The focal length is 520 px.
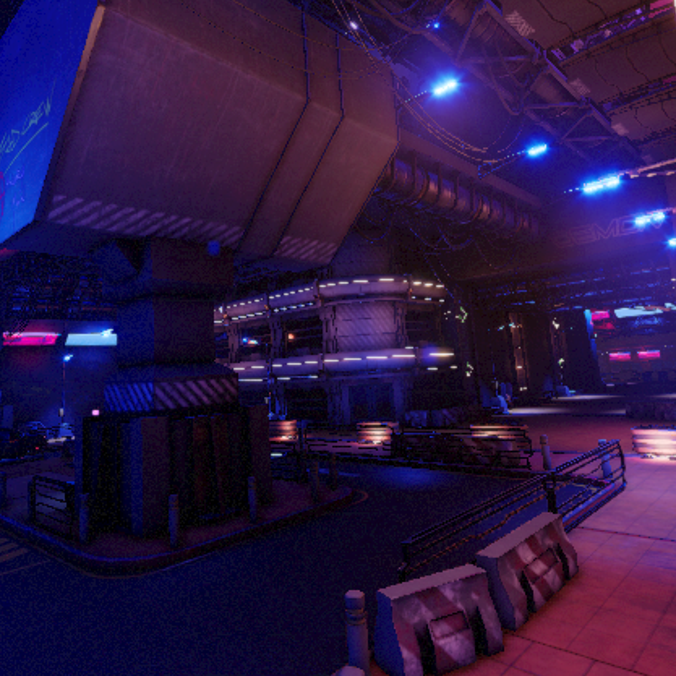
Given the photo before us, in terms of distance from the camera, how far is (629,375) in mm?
75238

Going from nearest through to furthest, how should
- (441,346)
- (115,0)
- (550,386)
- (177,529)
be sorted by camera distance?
(115,0), (177,529), (441,346), (550,386)

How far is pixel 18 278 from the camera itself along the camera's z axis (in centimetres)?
2610

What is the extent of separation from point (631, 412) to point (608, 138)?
14.7m

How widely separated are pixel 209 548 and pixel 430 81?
3052 centimetres

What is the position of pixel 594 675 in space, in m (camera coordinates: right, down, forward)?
(2.80, 3.69, 6.29)

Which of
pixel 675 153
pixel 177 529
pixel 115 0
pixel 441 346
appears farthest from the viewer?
pixel 441 346

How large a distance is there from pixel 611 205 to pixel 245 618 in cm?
2999

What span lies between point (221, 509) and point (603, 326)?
205 ft

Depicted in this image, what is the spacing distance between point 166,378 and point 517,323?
3712cm

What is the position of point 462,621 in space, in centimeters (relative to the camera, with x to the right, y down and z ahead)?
(147, 337, 669)

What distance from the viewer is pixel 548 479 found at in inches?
663

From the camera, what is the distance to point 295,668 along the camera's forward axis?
699 cm

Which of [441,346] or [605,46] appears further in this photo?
[441,346]

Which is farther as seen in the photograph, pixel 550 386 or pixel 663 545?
pixel 550 386

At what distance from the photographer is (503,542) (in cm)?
805

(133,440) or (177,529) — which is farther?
(133,440)

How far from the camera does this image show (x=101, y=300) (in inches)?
1584

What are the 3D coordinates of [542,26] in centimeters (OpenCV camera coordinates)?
(566, -872, 1412)

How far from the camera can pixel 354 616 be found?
5918 millimetres

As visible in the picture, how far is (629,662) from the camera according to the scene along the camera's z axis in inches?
257

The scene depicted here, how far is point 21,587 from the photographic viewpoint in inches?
397

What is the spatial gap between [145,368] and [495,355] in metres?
32.5
